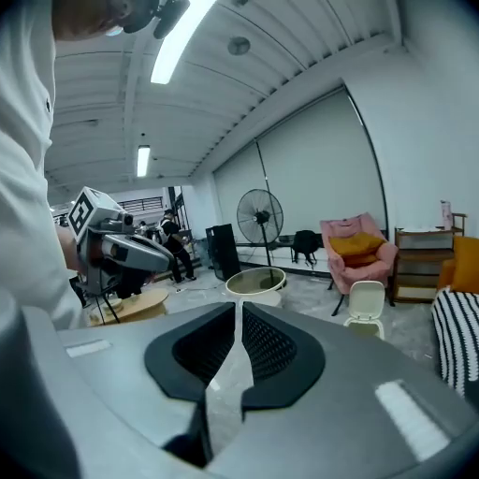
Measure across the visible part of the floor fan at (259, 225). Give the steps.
Real size ≈ 63.5 cm
Edge pixels: (237, 219), (280, 231)
Size in pixels = sqrt((280 - 237)^2 + (231 - 219)^2) = 45 px
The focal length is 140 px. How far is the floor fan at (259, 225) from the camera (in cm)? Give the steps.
Distance from the camera = focal length * real size / size in pixels = 140 * 63.5 / 45 = 197.6 cm
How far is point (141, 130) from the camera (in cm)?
172.1
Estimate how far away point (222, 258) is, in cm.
256.8
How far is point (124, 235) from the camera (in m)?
0.192
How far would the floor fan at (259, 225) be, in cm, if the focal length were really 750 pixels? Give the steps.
Distance from the camera = focal length * real size / size in pixels = 750 * 63.5 / 45 = 1058.3 cm
